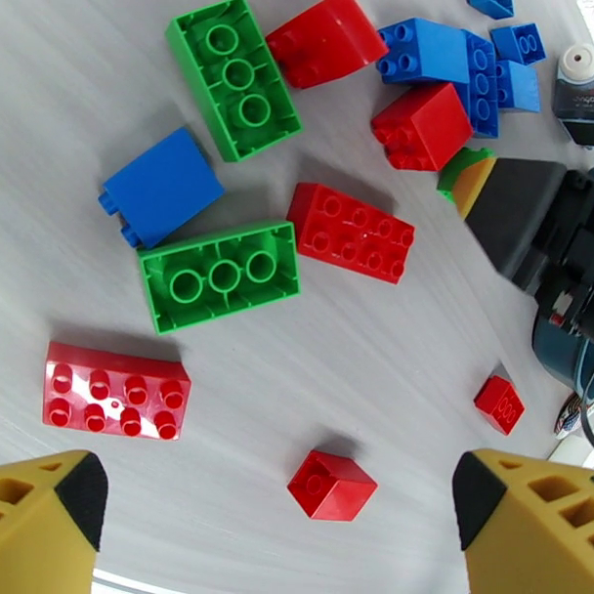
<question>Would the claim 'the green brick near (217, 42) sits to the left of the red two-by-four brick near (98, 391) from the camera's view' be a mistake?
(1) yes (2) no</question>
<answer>1</answer>
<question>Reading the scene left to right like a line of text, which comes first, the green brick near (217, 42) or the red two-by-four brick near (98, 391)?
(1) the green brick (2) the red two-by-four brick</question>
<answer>2</answer>
